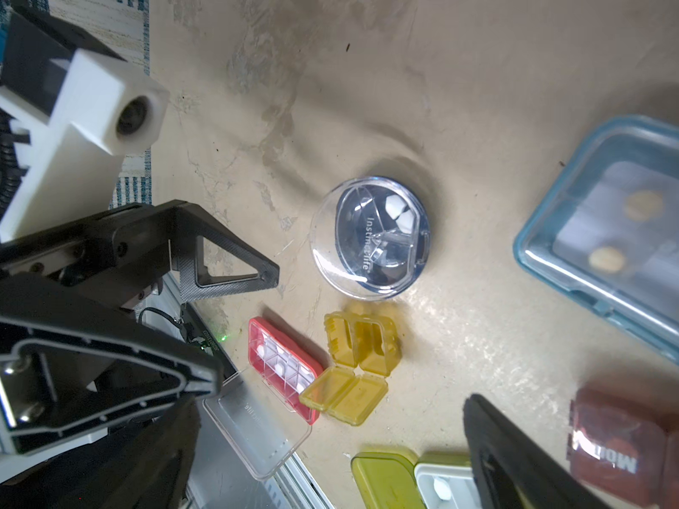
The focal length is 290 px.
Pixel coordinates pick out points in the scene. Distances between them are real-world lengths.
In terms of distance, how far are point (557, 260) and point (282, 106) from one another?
0.232 meters

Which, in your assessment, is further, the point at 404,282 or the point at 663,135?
the point at 404,282

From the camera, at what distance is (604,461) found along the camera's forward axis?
133 millimetres

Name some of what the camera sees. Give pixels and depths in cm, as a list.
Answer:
- light blue translucent rectangular pillbox (635, 247): 12.5 cm
- amber plastic pillbox (354, 365): 22.4 cm

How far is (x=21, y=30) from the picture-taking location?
104 mm

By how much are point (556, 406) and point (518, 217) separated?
0.100 metres

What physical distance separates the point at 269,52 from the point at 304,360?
0.874 feet

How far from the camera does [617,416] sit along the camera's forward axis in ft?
0.423

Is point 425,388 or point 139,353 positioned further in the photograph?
point 425,388

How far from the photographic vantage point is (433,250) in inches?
7.50

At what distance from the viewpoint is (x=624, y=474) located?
130 millimetres

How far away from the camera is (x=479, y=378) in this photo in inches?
7.34

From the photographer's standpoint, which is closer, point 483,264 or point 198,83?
point 483,264

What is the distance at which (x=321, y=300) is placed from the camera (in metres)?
0.268

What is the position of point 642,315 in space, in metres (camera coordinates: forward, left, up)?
(0.123, -0.126, -0.024)

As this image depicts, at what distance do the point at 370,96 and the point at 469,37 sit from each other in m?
0.066

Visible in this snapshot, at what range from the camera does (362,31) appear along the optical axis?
7.62 inches

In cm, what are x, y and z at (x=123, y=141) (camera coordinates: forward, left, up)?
(12.4, 9.6, 4.7)
